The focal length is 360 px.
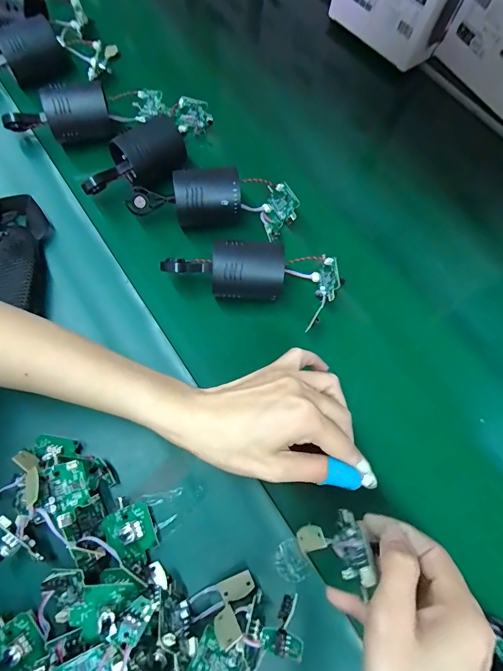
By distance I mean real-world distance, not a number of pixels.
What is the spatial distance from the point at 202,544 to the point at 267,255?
9.80 inches

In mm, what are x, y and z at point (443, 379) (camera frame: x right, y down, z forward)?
(371, 85, 728)

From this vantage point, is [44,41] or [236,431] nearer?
[236,431]

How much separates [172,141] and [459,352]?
60.9 centimetres

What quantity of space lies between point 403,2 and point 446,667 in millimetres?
627

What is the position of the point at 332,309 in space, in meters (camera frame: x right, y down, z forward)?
(0.179, -0.058, 0.822)

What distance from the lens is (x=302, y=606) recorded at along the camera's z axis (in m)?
0.28

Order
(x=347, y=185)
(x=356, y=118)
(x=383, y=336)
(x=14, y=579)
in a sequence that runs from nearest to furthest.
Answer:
(x=14, y=579), (x=356, y=118), (x=347, y=185), (x=383, y=336)

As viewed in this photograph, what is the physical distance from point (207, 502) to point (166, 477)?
0.04 metres

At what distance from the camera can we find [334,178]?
0.72 metres

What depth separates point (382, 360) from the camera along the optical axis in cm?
80.4

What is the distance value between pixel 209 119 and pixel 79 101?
0.14 m

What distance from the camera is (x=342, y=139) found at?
0.68 meters

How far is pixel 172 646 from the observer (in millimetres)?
223

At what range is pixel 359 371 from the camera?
835mm

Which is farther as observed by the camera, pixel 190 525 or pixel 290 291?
pixel 290 291

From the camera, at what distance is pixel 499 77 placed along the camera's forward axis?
473 mm

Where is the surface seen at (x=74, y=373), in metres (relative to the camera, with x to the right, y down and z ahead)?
(-0.112, 0.024, 0.222)

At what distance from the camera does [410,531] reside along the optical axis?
232mm

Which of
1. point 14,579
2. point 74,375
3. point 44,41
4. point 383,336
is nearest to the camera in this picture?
point 74,375

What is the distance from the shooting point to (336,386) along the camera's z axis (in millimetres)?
275

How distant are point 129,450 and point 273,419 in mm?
149

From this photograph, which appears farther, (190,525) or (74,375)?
(190,525)
